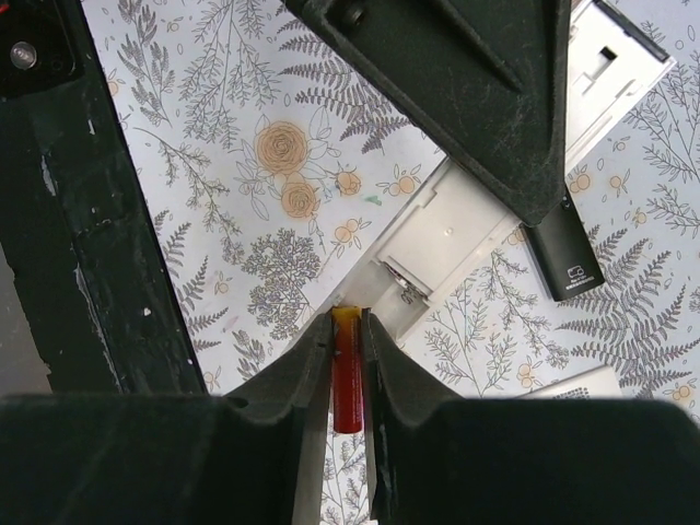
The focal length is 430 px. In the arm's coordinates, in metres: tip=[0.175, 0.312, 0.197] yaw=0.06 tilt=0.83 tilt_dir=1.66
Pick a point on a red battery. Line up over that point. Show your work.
Red battery: pixel (348, 383)
Spot straight below the gripper: (346, 322)
Error right in the image ≈ 0.001 m
Error up in the image ≈ -0.017 m
Image right, in the arm's axes = (cos(yaw), sin(yaw)) = (cos(0.06), sin(0.06)) = (0.998, 0.060)
Image up, in the arm's axes = (-sin(yaw), cos(yaw)) = (-0.060, 0.998)
Move = error right × image right + error up × image up = 0.001 × (0.998, 0.060) + (-0.017) × (-0.060, 0.998) = (0.002, -0.017) m
Target = tip + move = (0.175, 0.312) + (0.002, -0.017) = (0.177, 0.295) m
Length of the move = √(0.002² + (-0.017)²) = 0.017 m
Lined up before the move (within 0.02 m)? 0.017 < 0.02, so yes
